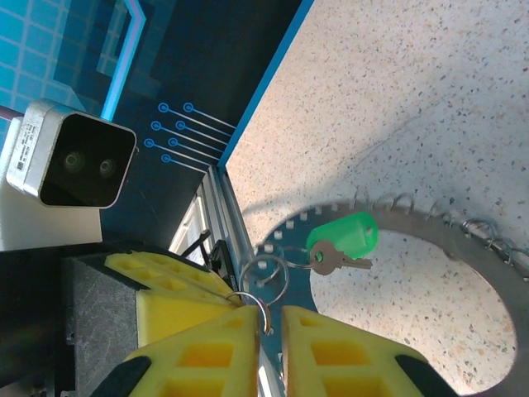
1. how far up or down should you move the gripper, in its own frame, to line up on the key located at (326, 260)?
Down 2.2 centimetres
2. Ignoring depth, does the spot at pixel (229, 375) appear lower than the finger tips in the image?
Yes
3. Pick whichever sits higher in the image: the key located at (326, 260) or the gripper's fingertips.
The key located at (326, 260)
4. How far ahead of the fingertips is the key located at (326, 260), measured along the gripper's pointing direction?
Approx. 5.9 centimetres
